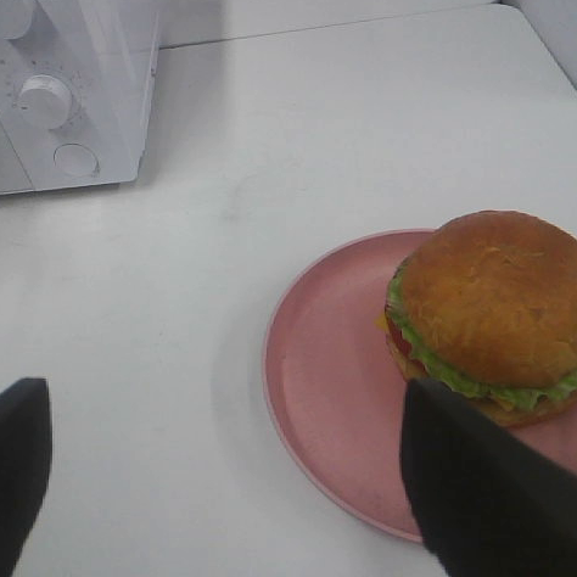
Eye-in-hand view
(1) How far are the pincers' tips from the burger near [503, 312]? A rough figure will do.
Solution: Approx. 9 in
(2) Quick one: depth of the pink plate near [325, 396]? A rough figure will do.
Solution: Approx. 15 in
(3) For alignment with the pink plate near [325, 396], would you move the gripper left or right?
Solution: Right
